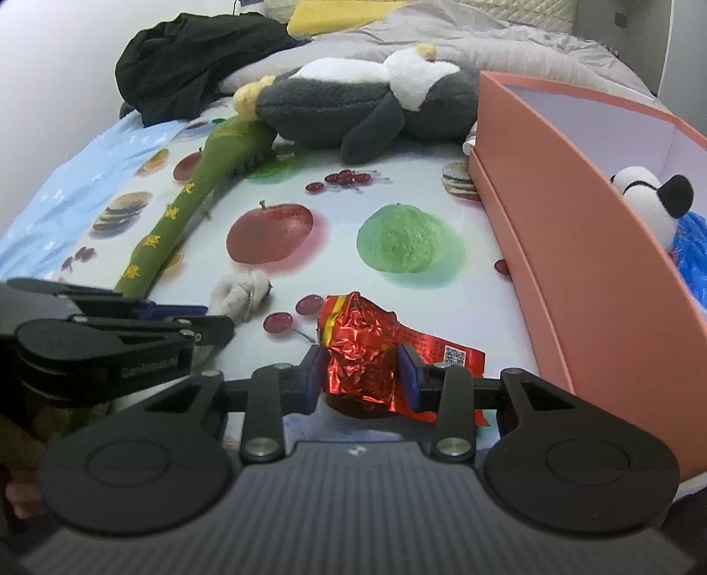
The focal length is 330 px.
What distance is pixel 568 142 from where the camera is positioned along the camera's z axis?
0.459 feet

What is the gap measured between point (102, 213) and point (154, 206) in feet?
0.370

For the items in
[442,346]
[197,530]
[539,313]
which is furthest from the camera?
[539,313]

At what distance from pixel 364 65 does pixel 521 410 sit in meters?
0.407

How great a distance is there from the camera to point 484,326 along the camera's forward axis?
21.0 cm

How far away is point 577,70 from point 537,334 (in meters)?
0.661

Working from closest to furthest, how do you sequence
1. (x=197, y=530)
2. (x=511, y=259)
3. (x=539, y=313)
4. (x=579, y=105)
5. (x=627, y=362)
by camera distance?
(x=197, y=530) → (x=627, y=362) → (x=539, y=313) → (x=511, y=259) → (x=579, y=105)

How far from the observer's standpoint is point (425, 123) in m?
0.352

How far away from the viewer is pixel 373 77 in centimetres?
34.0

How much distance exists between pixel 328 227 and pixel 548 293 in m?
0.194

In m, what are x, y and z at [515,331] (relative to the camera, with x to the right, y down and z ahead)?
(0.108, 0.040, 0.205)

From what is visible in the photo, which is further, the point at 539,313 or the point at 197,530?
the point at 539,313

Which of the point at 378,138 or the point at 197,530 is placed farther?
the point at 378,138

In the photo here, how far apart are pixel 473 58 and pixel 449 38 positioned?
24.6 cm

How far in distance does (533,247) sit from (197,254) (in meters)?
0.282

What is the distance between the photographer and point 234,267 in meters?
0.268

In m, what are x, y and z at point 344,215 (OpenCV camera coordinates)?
(-0.014, -0.054, 0.305)

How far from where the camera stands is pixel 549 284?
0.571ft

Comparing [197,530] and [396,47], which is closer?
[197,530]

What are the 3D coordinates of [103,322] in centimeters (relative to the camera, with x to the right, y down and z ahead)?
(-11.9, 2.3, 11.7)

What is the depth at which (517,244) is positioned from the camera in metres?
0.219

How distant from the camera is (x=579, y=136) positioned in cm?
29.1

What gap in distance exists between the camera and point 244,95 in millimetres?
323
